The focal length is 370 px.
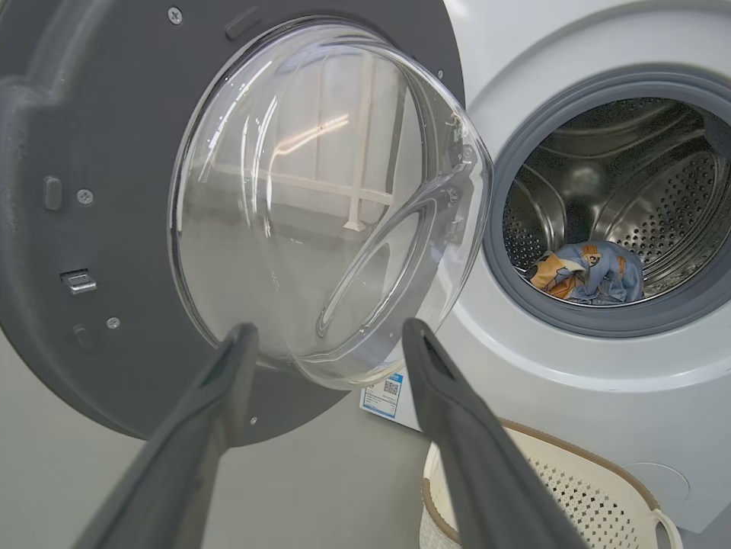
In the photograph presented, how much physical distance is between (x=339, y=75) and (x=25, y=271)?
0.683 feet

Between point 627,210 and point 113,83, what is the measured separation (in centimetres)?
81.1

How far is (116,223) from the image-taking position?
0.591 ft

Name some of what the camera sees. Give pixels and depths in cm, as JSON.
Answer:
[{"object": "small metal latch", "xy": [77, 280], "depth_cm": 17.3}]

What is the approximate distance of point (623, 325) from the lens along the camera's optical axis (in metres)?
0.499

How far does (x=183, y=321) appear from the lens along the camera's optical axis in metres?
0.231

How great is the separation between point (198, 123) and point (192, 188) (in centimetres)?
3.6

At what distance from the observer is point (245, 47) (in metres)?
0.196

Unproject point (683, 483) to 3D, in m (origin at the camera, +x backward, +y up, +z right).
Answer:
(-0.527, -0.291, 0.443)

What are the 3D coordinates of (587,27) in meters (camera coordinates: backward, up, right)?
(-0.386, 0.259, 0.233)

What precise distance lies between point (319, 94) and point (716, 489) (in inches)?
27.96

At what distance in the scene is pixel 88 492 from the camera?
0.510 metres

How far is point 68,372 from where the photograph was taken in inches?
7.31

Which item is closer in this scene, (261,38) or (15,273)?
(15,273)

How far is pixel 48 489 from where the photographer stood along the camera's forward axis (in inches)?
19.86

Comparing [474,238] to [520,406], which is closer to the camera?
[474,238]

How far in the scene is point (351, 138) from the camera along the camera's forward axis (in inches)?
10.35

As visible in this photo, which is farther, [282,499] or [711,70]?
[282,499]
